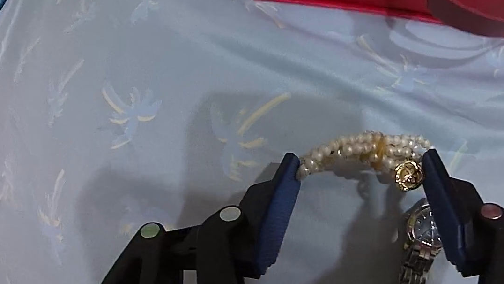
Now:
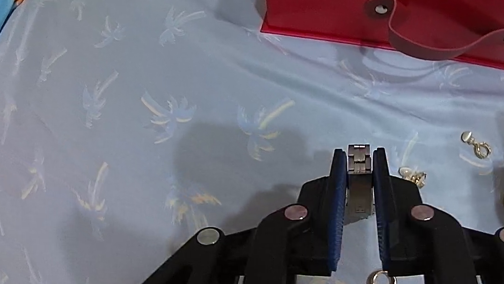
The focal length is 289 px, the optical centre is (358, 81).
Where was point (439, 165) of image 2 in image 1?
[494, 186]
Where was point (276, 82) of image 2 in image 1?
[267, 67]
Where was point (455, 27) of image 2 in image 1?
out of view
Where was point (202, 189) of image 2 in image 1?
[161, 214]
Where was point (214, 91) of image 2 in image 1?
[184, 80]
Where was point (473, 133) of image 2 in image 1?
out of view
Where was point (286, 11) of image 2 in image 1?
out of view
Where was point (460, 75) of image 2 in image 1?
out of view
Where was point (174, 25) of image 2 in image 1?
out of view
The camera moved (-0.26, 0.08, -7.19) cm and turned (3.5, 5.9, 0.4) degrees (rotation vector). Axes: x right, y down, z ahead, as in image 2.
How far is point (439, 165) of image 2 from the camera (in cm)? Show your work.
In image 1: (494, 186)
Lens distortion: too large to triangulate
Depth by eye ≈ 21.5 cm
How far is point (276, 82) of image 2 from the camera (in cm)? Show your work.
In image 1: (267, 67)
Lens distortion: small
With the camera's turn undone = (267, 67) rotated by (-3.5, -5.9, -0.4) degrees = (233, 85)
Parallax in x = 233 - 276 = -43 px
Pixels from centre = 233 - 358 = -125 px
Depth = (focal length * move right - pixels from centre * move ahead) / parallax = (289 * (-0.26) - (-125) * (-7.19)) / (-43) = (-75.14 - 898.75) / (-43) = -973.89 / (-43) = 22.6 cm
